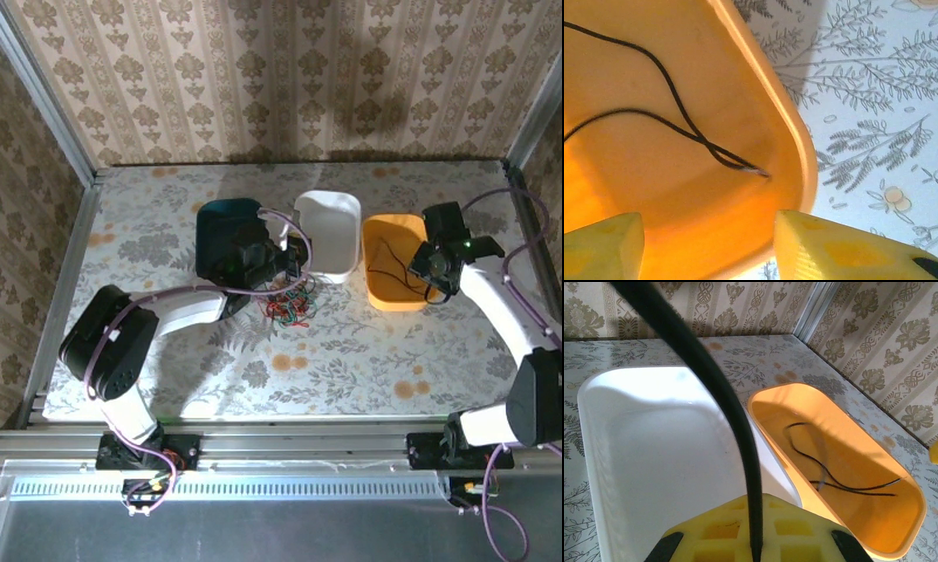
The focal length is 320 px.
The left/right displacement of the orange tray at pixel (799,149) relative to the tool tip is 43mm right.
